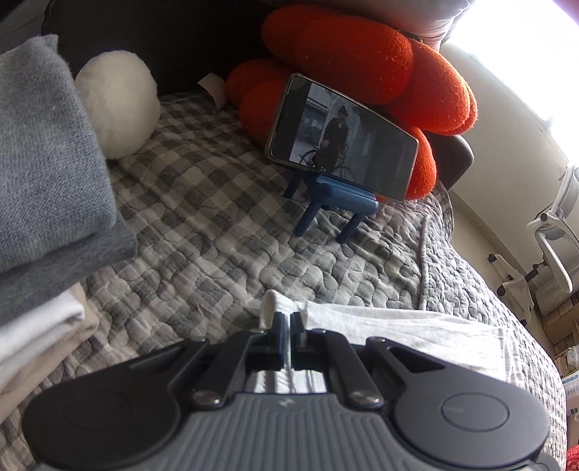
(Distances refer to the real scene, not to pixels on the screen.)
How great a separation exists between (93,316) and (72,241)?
0.07m

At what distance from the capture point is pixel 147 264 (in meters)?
0.18

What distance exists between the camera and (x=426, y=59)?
0.738 ft

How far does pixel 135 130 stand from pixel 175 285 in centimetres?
15.0

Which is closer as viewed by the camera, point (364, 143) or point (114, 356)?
point (114, 356)

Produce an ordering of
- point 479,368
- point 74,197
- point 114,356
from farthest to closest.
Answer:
point 479,368 → point 114,356 → point 74,197

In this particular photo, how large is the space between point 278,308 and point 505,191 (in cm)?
225.5

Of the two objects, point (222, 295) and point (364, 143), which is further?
point (364, 143)

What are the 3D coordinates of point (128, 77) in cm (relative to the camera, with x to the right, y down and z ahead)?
(-13.6, -15.4, 16.7)

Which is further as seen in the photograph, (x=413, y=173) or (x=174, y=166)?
(x=413, y=173)

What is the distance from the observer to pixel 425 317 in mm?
230

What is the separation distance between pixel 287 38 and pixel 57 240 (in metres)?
0.33

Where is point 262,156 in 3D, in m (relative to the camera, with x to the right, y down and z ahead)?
(-0.028, -0.120, 0.313)

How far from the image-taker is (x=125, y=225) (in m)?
0.11

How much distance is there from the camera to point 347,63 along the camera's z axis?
0.23 metres

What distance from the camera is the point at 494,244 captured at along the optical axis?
1766 millimetres

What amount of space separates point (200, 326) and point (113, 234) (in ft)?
0.29

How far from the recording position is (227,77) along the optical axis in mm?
370

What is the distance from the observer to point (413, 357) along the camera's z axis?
0.251 ft

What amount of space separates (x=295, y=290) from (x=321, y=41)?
269mm

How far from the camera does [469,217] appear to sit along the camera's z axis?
1806 millimetres

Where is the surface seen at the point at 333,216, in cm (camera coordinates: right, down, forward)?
(5.1, -4.2, 28.3)

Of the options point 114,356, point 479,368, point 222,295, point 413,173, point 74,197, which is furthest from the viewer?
point 413,173
